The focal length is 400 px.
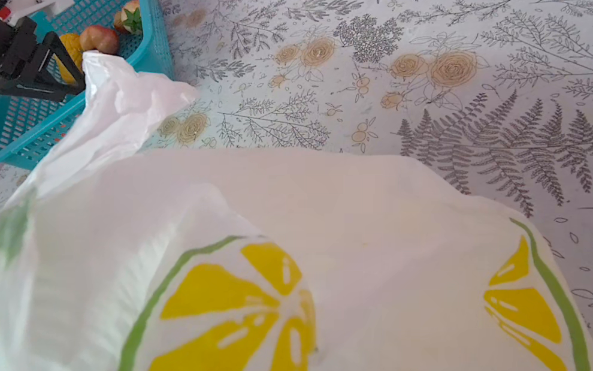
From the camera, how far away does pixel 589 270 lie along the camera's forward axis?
0.861 feet

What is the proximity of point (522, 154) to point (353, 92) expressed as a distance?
0.510 feet

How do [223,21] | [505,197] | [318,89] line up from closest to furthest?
[505,197] → [318,89] → [223,21]

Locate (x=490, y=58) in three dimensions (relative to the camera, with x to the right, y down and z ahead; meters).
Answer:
(0.165, -0.104, 0.355)

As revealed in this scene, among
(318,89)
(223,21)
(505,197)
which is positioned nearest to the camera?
(505,197)

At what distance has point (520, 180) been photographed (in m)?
0.30

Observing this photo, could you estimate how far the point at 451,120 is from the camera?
34.3 centimetres

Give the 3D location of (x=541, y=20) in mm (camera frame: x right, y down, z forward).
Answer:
(206, -133, 350)

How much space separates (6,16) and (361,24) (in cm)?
40.8

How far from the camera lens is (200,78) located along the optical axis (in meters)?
0.52

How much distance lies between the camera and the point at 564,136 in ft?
0.99

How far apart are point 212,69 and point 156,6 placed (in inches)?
6.05

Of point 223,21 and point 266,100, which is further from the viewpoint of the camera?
point 223,21

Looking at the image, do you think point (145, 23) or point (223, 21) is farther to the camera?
point (223, 21)

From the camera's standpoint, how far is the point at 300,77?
441mm

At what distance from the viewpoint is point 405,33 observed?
0.41m

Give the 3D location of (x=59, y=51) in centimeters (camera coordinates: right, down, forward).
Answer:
(-28.2, -14.8, 44.0)

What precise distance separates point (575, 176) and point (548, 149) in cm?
2.5

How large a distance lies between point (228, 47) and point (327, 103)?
0.652 feet

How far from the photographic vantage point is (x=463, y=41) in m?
0.37

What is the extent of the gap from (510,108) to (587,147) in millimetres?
56

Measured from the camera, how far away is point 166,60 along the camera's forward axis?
507 mm
